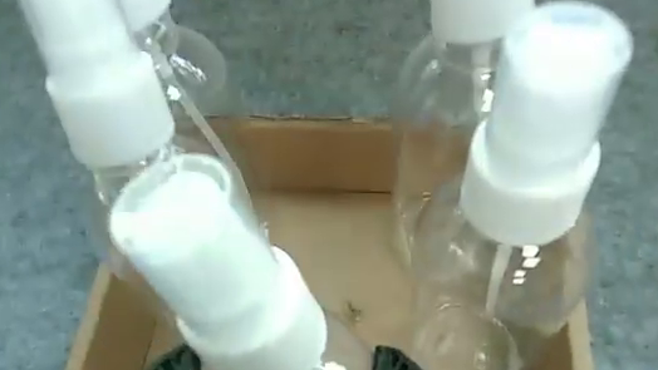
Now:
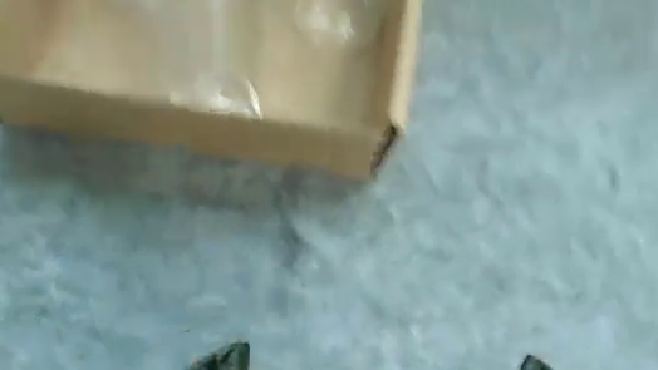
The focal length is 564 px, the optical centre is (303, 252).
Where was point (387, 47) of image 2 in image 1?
out of view
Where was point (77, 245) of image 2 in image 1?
out of view
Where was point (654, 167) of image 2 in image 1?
out of view
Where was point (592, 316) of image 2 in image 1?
out of view
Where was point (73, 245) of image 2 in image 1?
out of view
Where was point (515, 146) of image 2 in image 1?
out of view
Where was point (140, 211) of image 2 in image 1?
out of view
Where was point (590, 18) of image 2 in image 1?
out of view
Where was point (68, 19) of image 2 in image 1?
out of view
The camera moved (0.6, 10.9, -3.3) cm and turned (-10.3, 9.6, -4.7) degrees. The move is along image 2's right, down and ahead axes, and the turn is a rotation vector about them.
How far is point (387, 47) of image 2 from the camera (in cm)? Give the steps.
In image 1: out of view, so can't triangulate
Depth by eye ≈ 22.5 cm
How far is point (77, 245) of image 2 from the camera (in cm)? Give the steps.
In image 1: out of view, so can't triangulate
Depth by eye ≈ 20.6 cm
